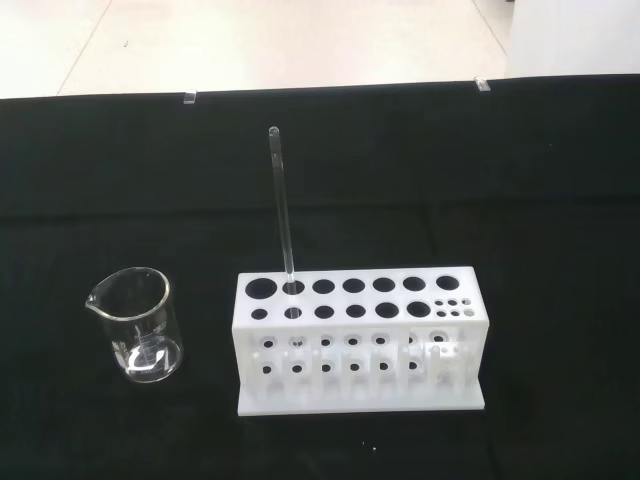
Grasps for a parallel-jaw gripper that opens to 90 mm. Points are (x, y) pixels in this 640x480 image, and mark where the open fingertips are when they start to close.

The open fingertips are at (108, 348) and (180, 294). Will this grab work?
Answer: Yes

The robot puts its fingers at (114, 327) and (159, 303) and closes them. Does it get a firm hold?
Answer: No

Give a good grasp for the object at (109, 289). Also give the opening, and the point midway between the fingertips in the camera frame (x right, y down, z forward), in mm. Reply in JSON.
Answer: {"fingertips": [[84, 330], [181, 299]], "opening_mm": 90, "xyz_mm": [-178, 70, 578]}

